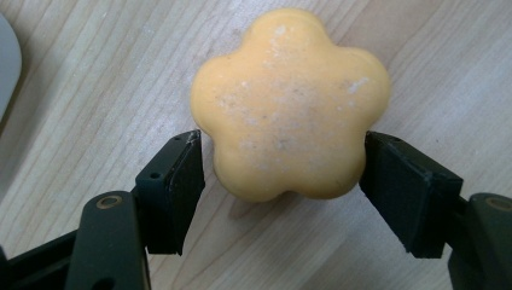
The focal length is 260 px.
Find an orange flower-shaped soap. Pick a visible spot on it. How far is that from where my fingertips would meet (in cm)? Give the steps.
Where the fingertips would meet: pixel (279, 149), depth ≈ 11.2 cm
Orange flower-shaped soap: pixel (290, 103), depth ≈ 7.3 cm
Ahead = object depth − fingertip depth = 7.3 − 11.2 = -3.9 cm
Right of the fingertips ≈ 0.0 cm
Down from the fingertips ≈ -1.4 cm
Distance = √(ahead² + right² + down²) = √((-3.9)² + 0.0² + (-1.4)²) = 4.1 cm
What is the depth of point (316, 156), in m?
0.086
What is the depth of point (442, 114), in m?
0.109
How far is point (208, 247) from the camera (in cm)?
12.4
